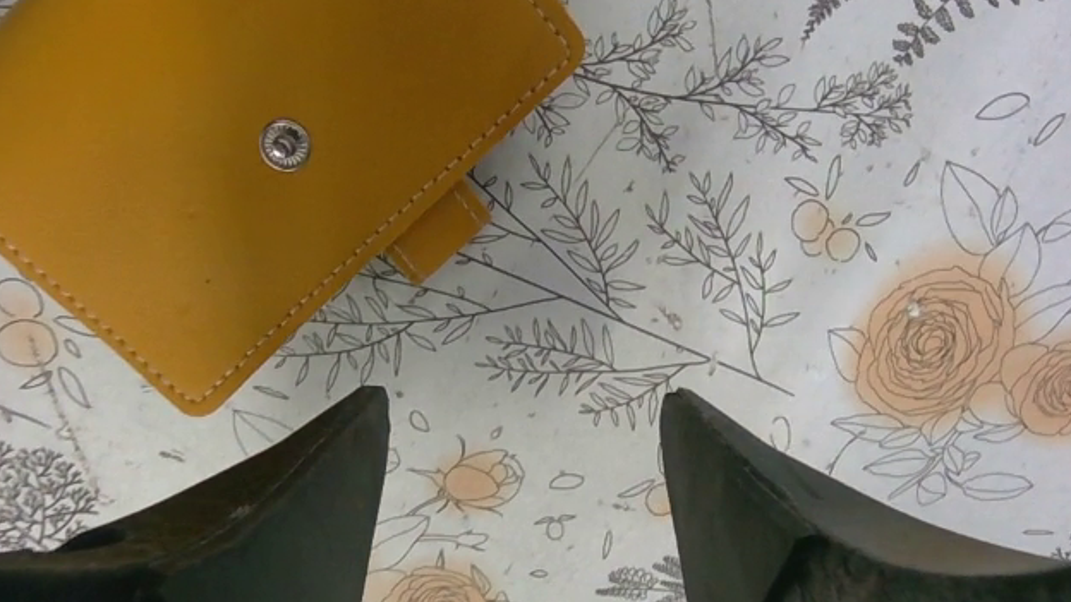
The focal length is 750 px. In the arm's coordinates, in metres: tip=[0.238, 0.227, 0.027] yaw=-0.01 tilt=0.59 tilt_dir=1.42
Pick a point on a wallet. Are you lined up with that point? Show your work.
Wallet: pixel (213, 124)
Spot straight below the gripper: (514, 362)
Error right in the image ≈ -0.053 m
Error up in the image ≈ 0.055 m
Image right, in the arm's axes = (cos(yaw), sin(yaw)) = (cos(-0.01), sin(-0.01)) = (1.000, -0.010)
Image up, in the arm's axes = (-sin(yaw), cos(yaw)) = (0.010, 1.000)
Move = error right * image right + error up * image up = -0.053 * (1.000, -0.010) + 0.055 * (0.010, 1.000) = (-0.052, 0.056) m
Goal = tip + move = (0.238, 0.227) + (-0.052, 0.056) = (0.186, 0.283) m
Length of the move = sqrt((-0.052)^2 + 0.056^2) = 0.076 m
Lined up (within 0.02 m)? 0.076 >= 0.02, so no
